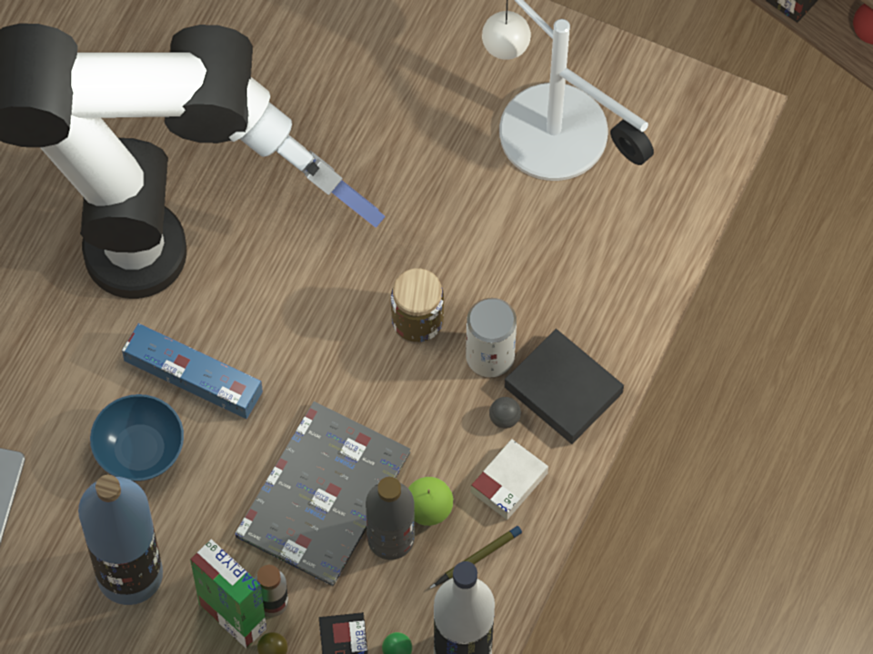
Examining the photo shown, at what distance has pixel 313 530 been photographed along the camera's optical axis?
162.22 inches

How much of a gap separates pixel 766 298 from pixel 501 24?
924 millimetres

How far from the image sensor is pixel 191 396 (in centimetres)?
421.4

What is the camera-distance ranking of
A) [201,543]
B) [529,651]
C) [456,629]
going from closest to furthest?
[456,629] → [201,543] → [529,651]

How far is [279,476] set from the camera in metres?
4.152

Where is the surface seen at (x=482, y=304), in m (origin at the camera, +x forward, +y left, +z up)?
(4.138, -0.061, 0.030)

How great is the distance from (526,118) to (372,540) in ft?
2.227

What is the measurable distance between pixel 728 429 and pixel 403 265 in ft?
2.656

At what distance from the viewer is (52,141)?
388.4 centimetres

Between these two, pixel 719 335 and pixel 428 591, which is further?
pixel 719 335

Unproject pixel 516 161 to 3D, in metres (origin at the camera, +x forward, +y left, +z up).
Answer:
(4.350, -0.112, 0.232)

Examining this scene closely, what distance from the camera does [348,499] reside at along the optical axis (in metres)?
4.139

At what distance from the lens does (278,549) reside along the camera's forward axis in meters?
4.109

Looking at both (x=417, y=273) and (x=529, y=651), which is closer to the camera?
(x=417, y=273)

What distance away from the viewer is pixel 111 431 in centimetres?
418.0

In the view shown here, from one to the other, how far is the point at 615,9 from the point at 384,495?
1.488 m

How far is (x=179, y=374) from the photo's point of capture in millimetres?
4186
